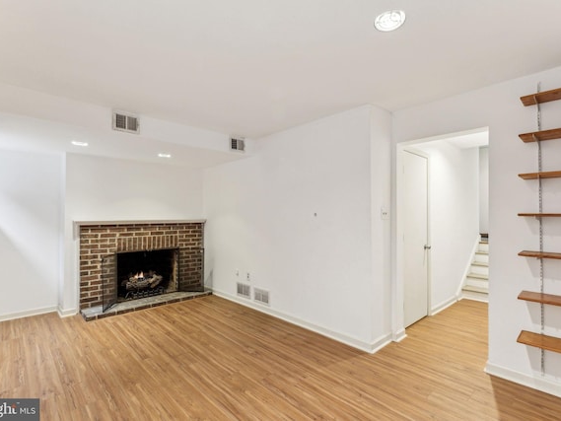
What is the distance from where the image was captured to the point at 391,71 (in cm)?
243

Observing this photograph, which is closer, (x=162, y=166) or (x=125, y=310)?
(x=125, y=310)

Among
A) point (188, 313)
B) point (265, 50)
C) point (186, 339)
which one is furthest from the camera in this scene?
point (188, 313)

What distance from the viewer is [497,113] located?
2.65 meters

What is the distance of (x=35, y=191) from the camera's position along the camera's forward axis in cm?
442

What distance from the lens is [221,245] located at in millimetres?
5404

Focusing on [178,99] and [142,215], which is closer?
[178,99]

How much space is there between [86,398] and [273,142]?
11.3ft

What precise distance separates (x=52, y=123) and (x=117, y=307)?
2791mm

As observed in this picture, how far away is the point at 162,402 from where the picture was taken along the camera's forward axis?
236cm

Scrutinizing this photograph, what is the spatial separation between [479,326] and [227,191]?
4.16m

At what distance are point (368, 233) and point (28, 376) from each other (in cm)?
347

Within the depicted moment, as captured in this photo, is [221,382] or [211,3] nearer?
[211,3]

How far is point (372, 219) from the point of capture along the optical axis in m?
3.17

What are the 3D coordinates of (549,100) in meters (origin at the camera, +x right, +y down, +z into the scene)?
(2.15, -0.88, 2.36)

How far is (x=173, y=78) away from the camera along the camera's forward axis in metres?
2.56

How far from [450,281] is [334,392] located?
10.6 ft

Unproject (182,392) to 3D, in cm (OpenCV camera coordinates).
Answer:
(-80, 150, 249)

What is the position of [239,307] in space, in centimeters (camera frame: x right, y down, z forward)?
(-64, 151, 471)

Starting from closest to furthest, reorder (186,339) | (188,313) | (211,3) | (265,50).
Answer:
(211,3) < (265,50) < (186,339) < (188,313)

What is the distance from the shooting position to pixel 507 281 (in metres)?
2.59

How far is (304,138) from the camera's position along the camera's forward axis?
12.7 feet

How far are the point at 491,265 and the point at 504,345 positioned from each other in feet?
2.28
